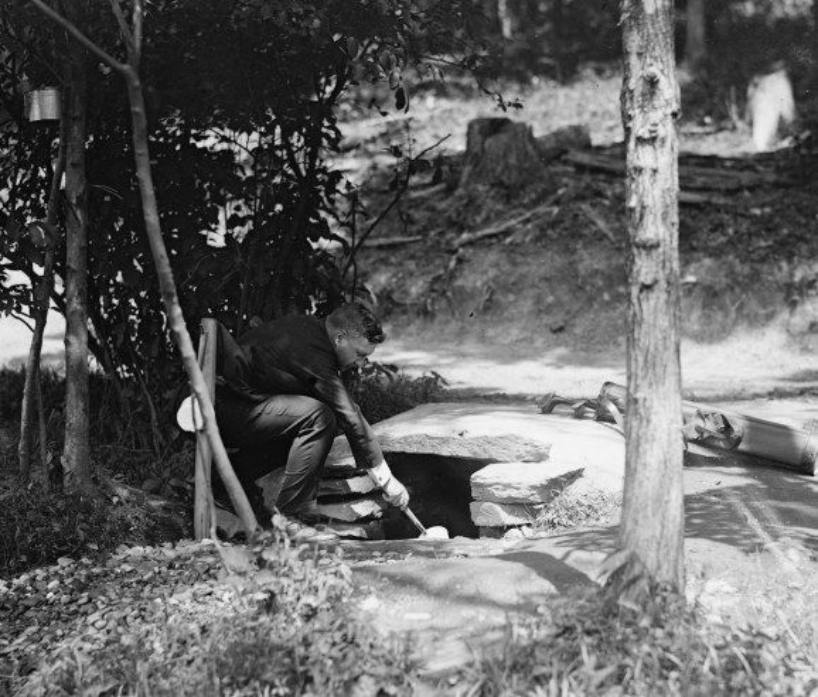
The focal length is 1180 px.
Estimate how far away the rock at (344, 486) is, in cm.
723.4
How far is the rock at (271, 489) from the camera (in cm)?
719.5
